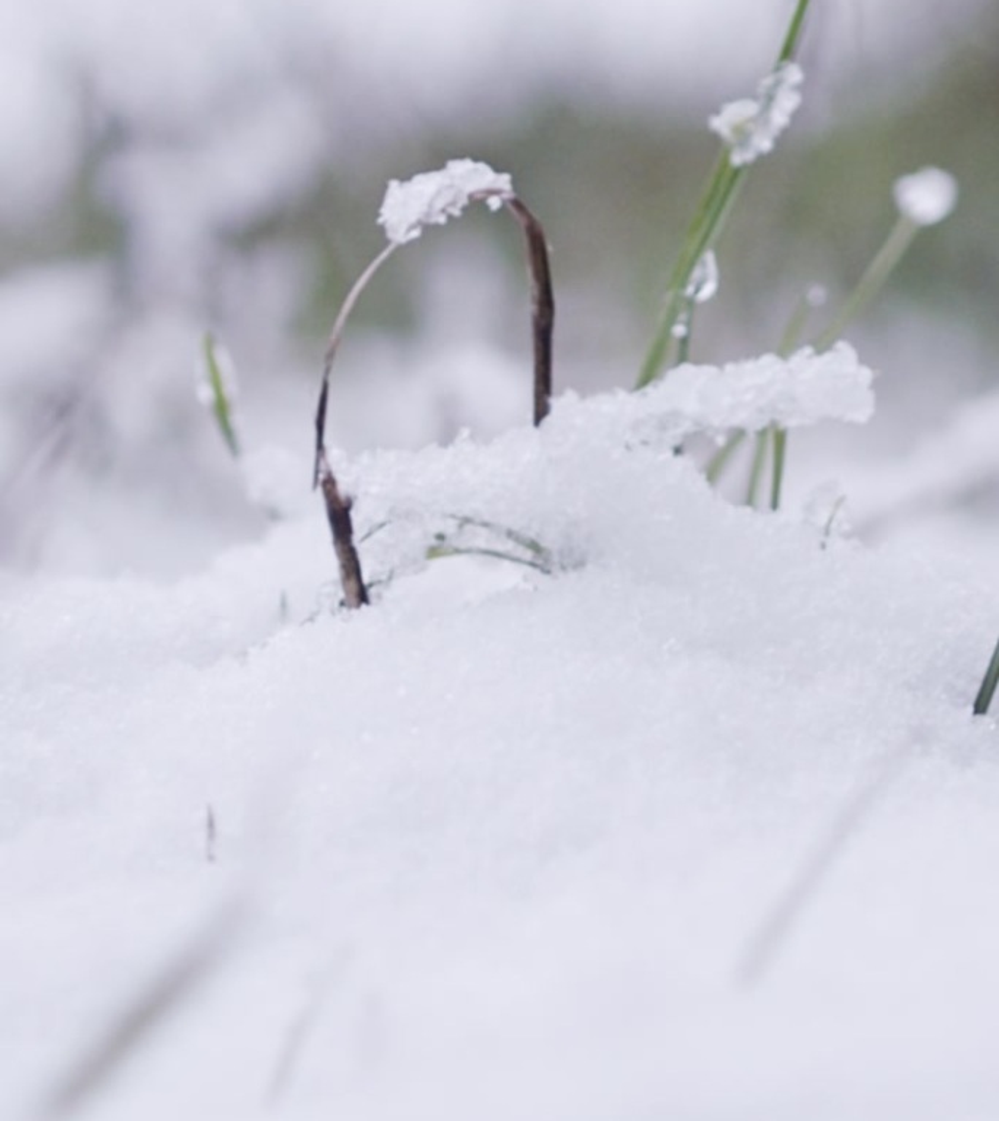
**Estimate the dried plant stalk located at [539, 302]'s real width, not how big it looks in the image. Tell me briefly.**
Maybe 0.003 m.

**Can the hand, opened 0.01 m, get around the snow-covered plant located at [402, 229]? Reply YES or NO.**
NO

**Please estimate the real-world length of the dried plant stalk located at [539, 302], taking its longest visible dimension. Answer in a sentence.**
It's 0.030 m long.

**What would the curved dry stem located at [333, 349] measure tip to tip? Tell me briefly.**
close to 0.034 m

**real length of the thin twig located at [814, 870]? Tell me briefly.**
0.030 m or so.

